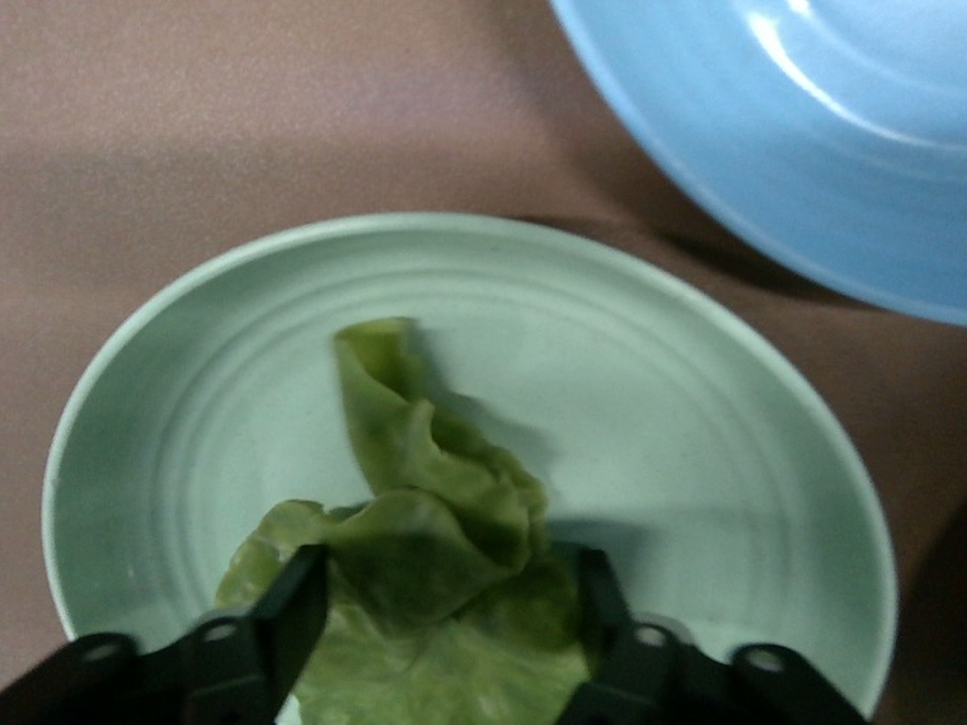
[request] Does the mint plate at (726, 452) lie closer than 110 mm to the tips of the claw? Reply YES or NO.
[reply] YES
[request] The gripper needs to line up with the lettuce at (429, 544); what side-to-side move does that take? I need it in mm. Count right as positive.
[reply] -2
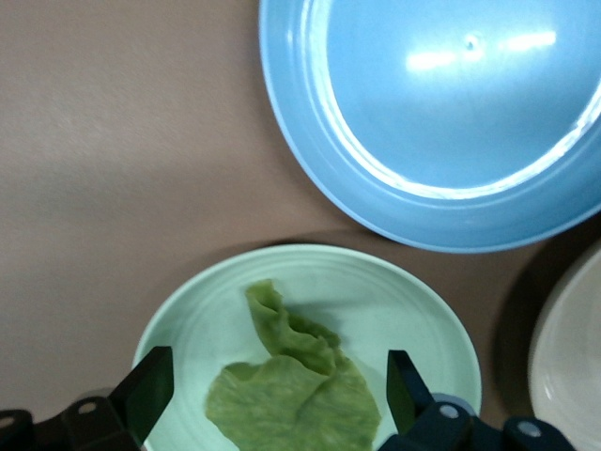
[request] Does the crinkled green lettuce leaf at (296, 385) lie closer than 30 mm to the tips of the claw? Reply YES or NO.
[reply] NO
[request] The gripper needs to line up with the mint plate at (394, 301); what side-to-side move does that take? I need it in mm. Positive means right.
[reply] +61
